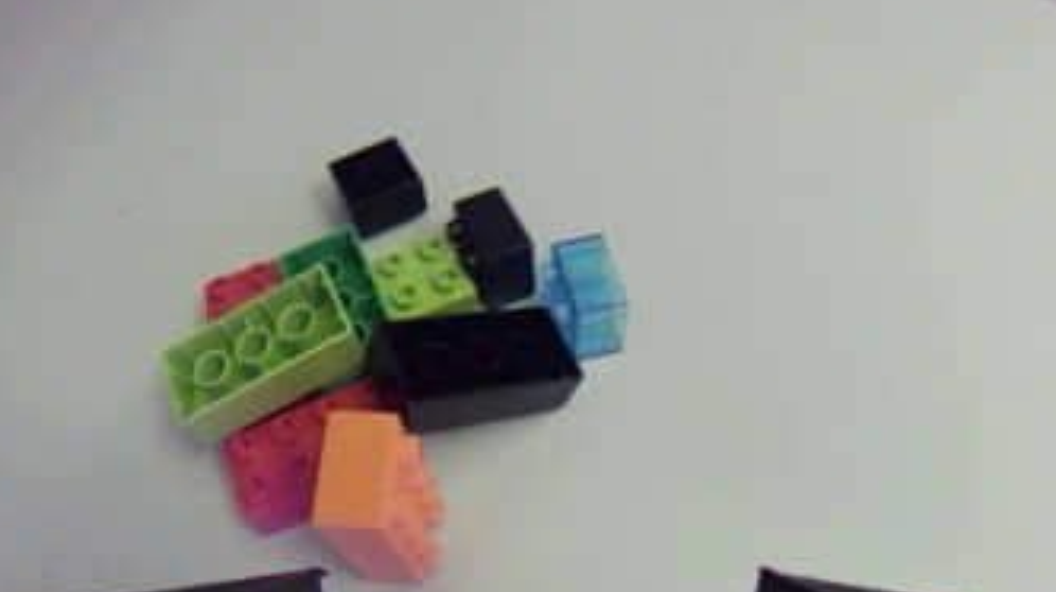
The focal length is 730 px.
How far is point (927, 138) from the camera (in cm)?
32.3
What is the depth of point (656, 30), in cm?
35.7
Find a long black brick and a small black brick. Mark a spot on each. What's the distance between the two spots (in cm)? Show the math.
Long black brick: at (485, 370), depth: about 22.2 cm
Small black brick: at (380, 179), depth: about 27.5 cm
Difference across the image: about 9.2 cm
Depth difference = 27.5 - 22.2 = 5.3 cm
Distance = sqrt(difference across the image^2 + depth difference^2) = sqrt(9.2^2 + 5.3^2) = 10.6 cm
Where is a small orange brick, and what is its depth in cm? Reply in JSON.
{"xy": [380, 491], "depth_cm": 17.6}
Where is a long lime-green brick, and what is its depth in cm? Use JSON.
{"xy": [265, 354], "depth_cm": 21.9}
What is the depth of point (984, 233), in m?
0.295
